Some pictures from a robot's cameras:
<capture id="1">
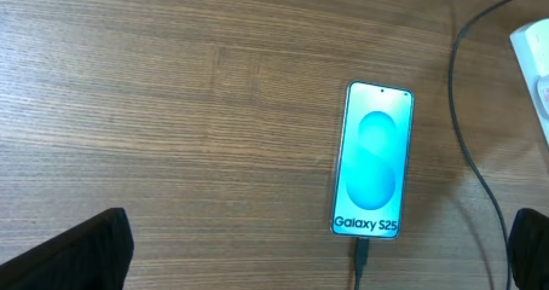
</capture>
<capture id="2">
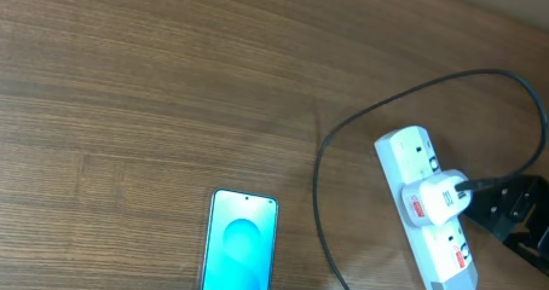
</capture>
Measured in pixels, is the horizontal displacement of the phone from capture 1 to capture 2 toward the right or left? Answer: left
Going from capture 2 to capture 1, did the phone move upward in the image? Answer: yes
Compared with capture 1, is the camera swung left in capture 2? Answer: no
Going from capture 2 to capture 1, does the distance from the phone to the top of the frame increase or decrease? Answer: decrease
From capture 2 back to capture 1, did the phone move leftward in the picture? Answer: no
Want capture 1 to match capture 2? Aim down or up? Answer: up
